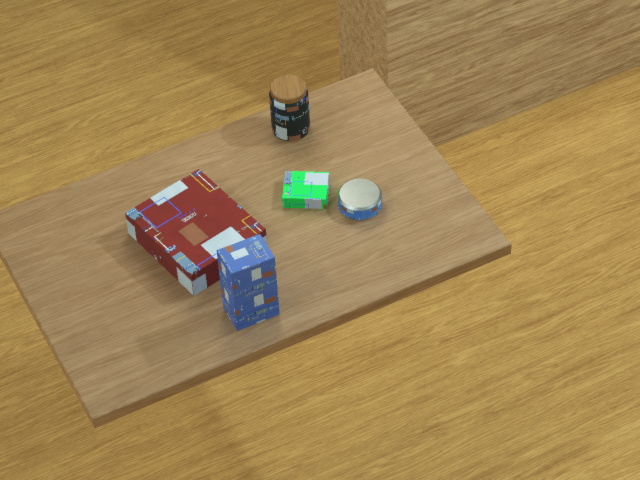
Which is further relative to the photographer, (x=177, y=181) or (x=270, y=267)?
(x=177, y=181)

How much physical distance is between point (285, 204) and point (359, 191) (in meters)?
0.146

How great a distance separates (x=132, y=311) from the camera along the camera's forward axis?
3798 millimetres

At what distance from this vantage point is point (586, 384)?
15.400 feet

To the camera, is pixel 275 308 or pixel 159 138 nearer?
pixel 275 308

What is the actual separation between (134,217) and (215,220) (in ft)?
0.507

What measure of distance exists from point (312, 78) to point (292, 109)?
1.416 meters

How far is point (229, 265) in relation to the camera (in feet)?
11.978

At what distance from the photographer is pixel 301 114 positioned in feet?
13.217

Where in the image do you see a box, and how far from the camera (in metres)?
(305, 190), 3.949 metres

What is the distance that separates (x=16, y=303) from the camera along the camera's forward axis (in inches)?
193.99

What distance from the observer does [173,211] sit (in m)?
3.882

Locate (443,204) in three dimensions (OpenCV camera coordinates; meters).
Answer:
(0.238, -0.068, 3.948)

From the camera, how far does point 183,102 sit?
5.371 meters

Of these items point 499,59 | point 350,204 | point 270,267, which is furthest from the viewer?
point 499,59

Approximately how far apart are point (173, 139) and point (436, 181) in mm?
1433

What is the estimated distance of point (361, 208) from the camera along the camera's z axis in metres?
3.903

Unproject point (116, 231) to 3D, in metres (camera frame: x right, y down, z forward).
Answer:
(-0.391, -0.016, 3.934)
